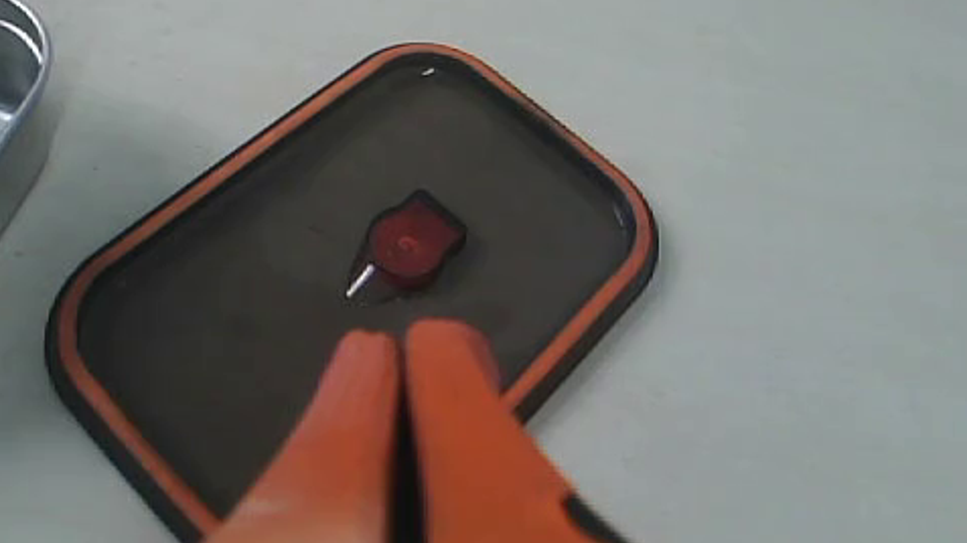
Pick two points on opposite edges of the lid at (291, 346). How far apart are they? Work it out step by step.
True span ~ 22.0 cm
Edges: (121, 468), (580, 140)
Apparent span = sqrt((580 - 121)**2 + (468 - 140)**2) = 564 px
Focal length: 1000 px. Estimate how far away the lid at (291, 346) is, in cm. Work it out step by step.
Depth = focal length * true span / apparent span = 1000 * 22.0 / 564 = 39.0 cm
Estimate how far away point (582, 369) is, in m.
0.38
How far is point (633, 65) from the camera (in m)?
0.47
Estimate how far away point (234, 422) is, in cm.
34.8
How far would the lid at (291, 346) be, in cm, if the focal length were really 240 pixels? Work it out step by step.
Depth = focal length * true span / apparent span = 240 * 22.0 / 564 = 9.4 cm
